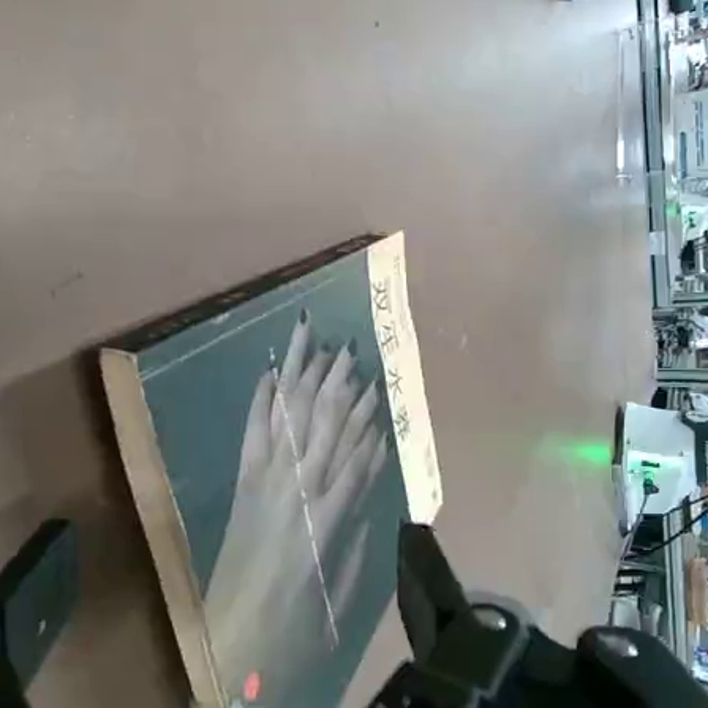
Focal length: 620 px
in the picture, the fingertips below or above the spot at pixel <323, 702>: above
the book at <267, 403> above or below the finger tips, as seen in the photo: above
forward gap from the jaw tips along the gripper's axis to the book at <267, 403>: 5.8 cm
